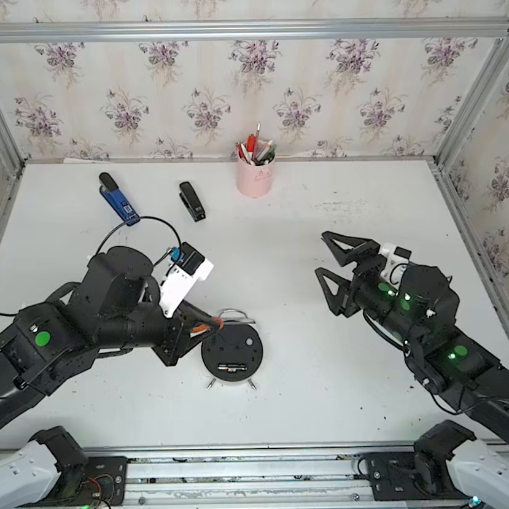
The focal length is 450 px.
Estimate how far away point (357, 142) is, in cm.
124.5
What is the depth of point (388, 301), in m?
0.647
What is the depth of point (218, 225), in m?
1.117
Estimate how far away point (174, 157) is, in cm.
126.0
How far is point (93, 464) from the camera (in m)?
0.756
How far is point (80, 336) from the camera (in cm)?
47.9
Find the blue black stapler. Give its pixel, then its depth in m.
(116, 198), 1.101 m
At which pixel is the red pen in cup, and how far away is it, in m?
(252, 139), 1.091 m
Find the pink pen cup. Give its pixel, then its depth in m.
(255, 172), 1.085 m
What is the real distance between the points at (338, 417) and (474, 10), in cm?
88.3
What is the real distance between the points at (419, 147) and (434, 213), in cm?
22.7
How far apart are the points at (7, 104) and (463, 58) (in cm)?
110.3
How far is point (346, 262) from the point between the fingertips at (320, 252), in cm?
9.1
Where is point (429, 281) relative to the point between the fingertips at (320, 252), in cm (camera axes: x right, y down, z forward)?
9.8, 1.8, -18.3
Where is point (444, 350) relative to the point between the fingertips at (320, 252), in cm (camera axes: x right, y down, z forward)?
12.1, 10.9, -17.6
